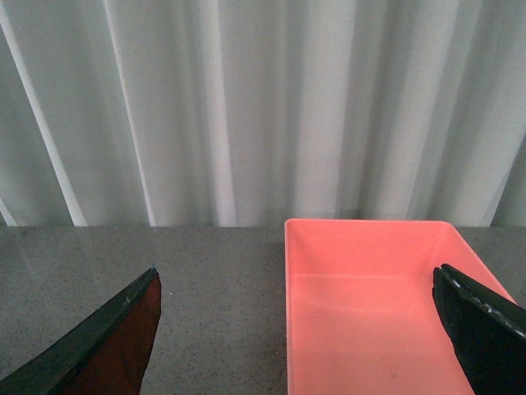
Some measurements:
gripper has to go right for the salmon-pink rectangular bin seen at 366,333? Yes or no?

Yes.

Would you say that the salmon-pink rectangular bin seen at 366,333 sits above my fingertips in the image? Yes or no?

No.

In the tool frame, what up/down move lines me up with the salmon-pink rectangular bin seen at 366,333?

Down 304 millimeters.

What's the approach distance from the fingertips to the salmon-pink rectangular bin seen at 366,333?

216 millimeters.

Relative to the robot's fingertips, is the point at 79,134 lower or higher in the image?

Higher.

